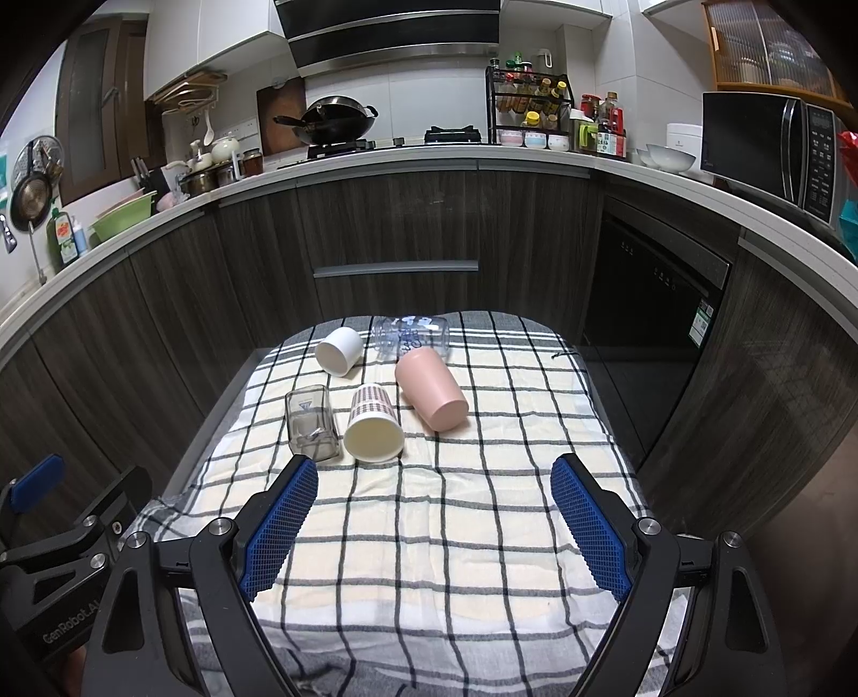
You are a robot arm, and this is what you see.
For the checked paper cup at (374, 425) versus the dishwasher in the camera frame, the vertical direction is down.
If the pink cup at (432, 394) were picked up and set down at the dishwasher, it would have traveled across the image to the right.
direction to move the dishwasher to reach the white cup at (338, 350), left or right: left
